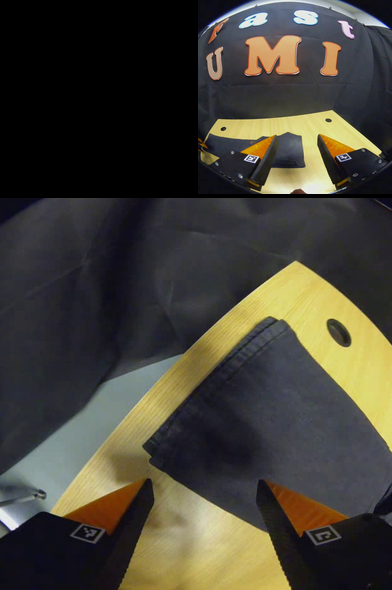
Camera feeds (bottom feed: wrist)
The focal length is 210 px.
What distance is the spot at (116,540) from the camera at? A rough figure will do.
Around 3 in.
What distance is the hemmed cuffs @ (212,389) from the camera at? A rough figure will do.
Around 9 in.
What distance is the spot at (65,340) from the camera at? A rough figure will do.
Around 19 in.
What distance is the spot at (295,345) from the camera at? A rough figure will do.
Around 10 in.
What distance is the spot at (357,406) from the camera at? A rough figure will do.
Around 10 in.
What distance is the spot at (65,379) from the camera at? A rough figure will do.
Around 24 in.
